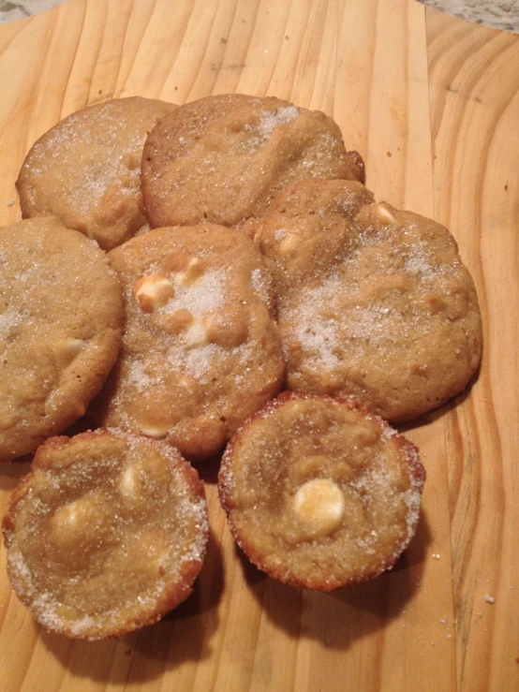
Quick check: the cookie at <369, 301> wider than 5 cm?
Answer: yes
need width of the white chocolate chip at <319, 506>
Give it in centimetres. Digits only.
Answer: 1.3
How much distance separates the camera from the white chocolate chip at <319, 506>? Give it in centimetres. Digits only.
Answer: 22.6
